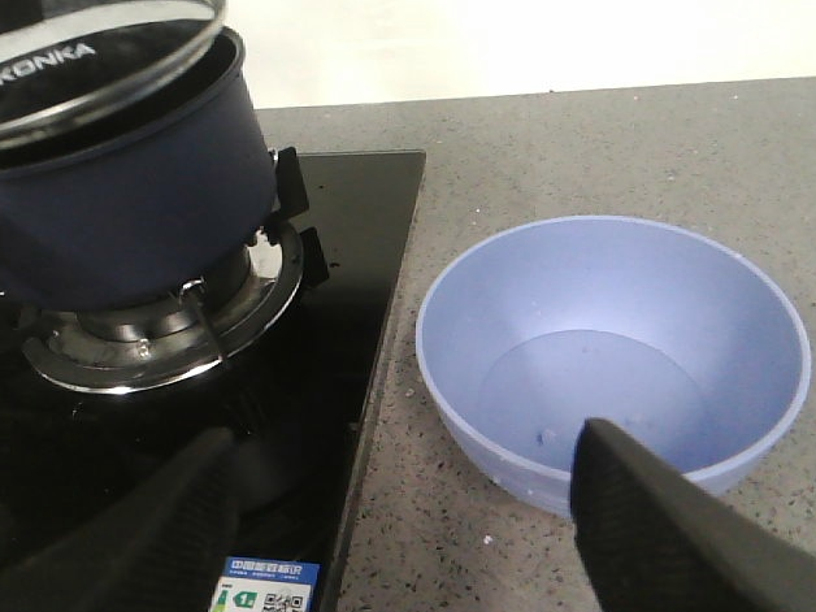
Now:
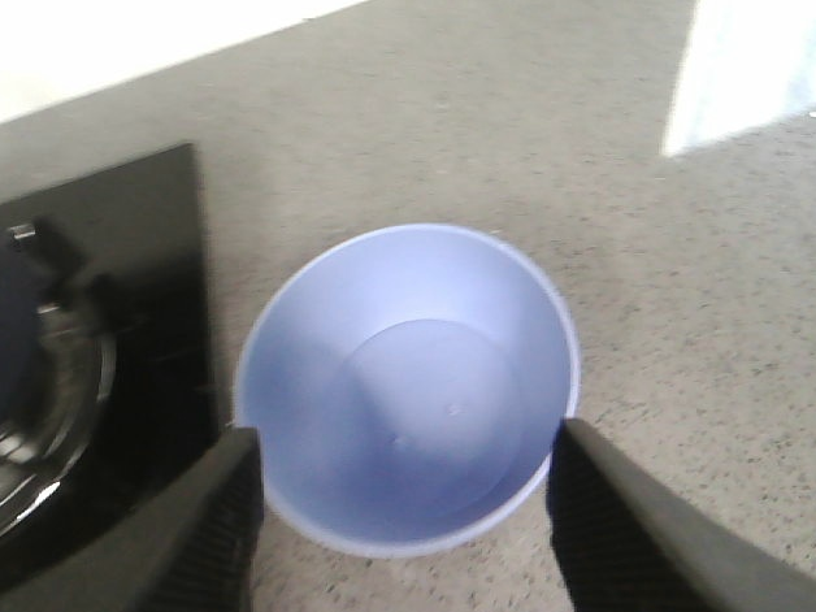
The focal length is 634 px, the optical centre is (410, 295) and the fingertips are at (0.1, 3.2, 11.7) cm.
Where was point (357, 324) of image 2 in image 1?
[541, 313]
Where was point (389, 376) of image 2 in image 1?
[559, 373]
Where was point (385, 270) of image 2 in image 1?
[586, 267]
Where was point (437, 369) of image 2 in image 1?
[613, 382]
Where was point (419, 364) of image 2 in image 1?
[594, 371]
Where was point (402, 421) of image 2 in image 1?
[564, 417]
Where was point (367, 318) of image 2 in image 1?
[552, 312]
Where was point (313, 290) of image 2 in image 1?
[507, 258]
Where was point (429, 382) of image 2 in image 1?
[602, 391]
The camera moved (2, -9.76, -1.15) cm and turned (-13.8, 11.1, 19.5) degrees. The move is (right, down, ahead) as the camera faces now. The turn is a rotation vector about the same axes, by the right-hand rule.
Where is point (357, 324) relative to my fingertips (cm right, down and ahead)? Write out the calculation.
In image 1: (541, 313)
Lens distortion: small
Without the rotation = (541, 313) rotated by (13.8, -11.1, -19.5) degrees = (392, 137)
Parallax in y = 137 - 324 = -187 px
Pixels from centre = 137 - 295 = -158 px
Depth = (focal length * move down - pixels from centre * move ahead) / parallax = (634 * (-9.76) - (-158) * (-1.15)) / (-187) = (-6187.84 - 181.7) / (-187) = -6369.54 / (-187) = 34.1 cm
Right of the camera = (x - centre x) * depth / focal length = (357 - 410) * 34.1 / 634 = -2.9 cm
Down from the camera = (y - centre y) * depth / focal length = (324 - 295) * 34.1 / 634 = 1.6 cm
Offset = (right, down, depth) - fingertips = (-2.9, 1.6, 34.1) - (0.1, 3.2, 11.7) = (-3.0, -1.6, 22.4) cm
Between the fingers? no
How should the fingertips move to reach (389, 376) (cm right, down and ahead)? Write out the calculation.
In image 1: (559, 373)
Lens distortion: small
Without the rotation = (559, 373) rotated by (13.8, -11.1, -19.5) degrees = (427, 189)
Parallax in y = 189 - 376 = -187 px
Pixels from centre = 189 - 295 = -106 px
Depth = (focal length * move down - pixels from centre * move ahead) / parallax = (634 * (-9.76) - (-106) * (-1.15)) / (-187) = (-6187.84 - 121.9) / (-187) = -6309.74 / (-187) = 33.7 cm
Right of the camera = (x - centre x) * depth / focal length = (389 - 410) * 33.7 / 634 = -1.1 cm
Down from the camera = (y - centre y) * depth / focal length = (376 - 295) * 33.7 / 634 = 4.3 cm
Offset = (right, down, depth) - fingertips = (-1.1, 4.3, 33.7) - (0.1, 3.2, 11.7) = (-1.2, 1.1, 22.0) cm
Between the fingers? no
